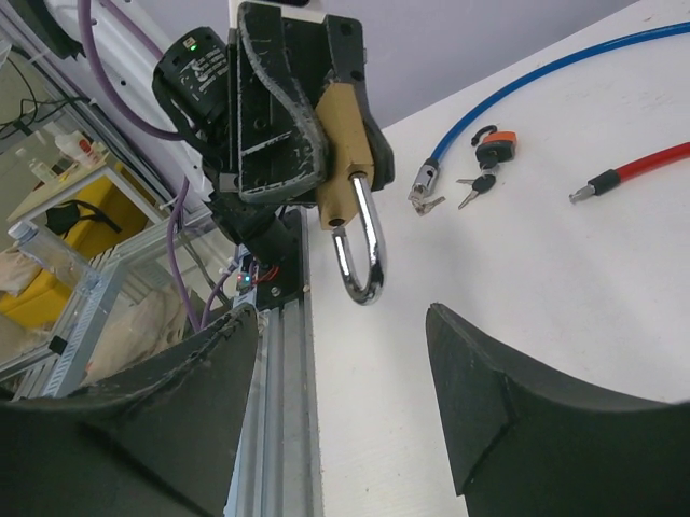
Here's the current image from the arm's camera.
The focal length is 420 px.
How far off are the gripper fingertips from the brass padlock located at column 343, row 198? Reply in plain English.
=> Straight-line range from the fingertips to the brass padlock located at column 343, row 198: 43 mm.
